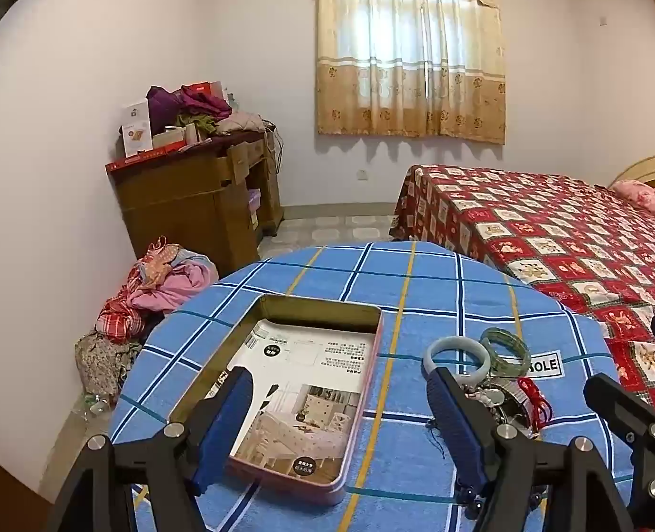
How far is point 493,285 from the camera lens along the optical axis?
1.246 ft

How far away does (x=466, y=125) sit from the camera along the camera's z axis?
1900 mm

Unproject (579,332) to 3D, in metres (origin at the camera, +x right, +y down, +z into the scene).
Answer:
(0.307, 0.072, 0.250)

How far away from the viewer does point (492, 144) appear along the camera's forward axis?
1997 millimetres

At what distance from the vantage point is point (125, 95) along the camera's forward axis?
3.452 feet

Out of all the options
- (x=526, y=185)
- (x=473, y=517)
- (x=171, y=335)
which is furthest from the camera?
(x=526, y=185)

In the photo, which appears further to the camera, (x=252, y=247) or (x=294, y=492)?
(x=252, y=247)

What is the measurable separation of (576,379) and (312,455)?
0.286m

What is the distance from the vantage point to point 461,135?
1.938 m

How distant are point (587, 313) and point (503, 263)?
217 mm

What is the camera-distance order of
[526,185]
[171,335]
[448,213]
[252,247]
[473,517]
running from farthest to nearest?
[252,247] > [526,185] > [448,213] > [171,335] > [473,517]

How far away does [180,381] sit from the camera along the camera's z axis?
27.0 centimetres

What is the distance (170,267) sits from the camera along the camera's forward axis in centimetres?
113.1

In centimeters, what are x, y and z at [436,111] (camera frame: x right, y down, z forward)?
(79.6, -118.5, 187.0)

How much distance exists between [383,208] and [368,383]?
7.412 feet

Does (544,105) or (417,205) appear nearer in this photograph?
(417,205)

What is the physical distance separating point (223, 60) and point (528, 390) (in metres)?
2.549

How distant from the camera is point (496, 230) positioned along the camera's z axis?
61.4 centimetres

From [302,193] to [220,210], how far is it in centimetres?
124.6

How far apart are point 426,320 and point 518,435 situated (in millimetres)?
293

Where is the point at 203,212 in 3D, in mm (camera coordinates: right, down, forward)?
(-546, -245, 1195)

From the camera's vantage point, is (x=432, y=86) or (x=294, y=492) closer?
(x=294, y=492)

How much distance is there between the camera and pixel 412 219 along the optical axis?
1415 mm
